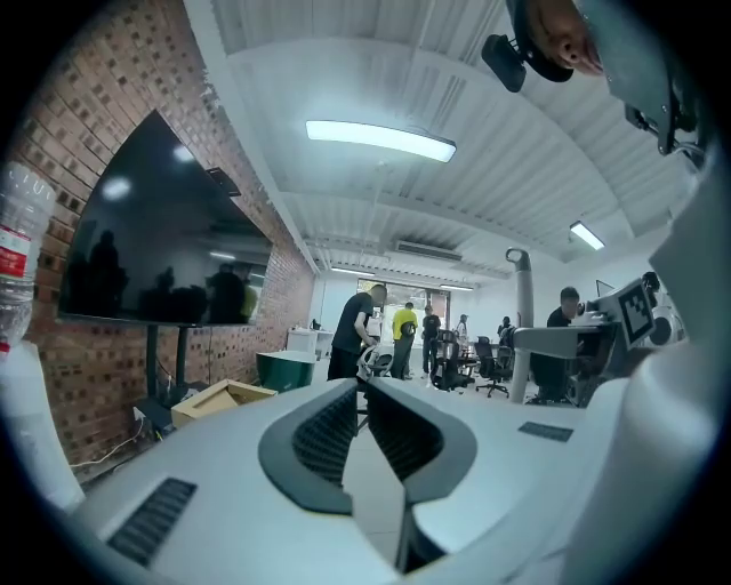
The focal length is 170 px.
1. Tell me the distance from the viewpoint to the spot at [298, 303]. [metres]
4.14
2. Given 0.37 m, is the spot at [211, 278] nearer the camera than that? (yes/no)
no
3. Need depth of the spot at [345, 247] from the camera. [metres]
3.97
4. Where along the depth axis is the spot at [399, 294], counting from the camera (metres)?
5.33
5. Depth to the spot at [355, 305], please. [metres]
1.85
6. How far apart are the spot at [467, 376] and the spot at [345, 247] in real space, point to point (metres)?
3.52
